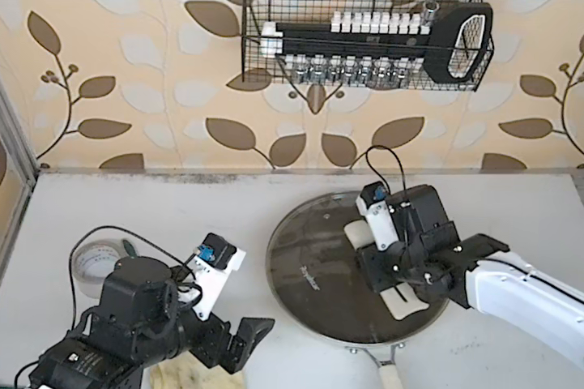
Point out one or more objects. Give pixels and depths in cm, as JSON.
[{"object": "black white tool in basket", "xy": [356, 44], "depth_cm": 84.7}]
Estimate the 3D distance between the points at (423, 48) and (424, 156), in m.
0.397
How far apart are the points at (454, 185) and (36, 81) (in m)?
0.836
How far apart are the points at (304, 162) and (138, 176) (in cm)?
34.8
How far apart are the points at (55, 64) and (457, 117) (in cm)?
75.7
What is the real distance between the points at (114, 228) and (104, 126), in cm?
62.4
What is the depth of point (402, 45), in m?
0.860
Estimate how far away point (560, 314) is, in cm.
55.6
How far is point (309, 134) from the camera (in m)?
1.191
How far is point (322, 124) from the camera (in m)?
1.172
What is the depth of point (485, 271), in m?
0.633
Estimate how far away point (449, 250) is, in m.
0.686
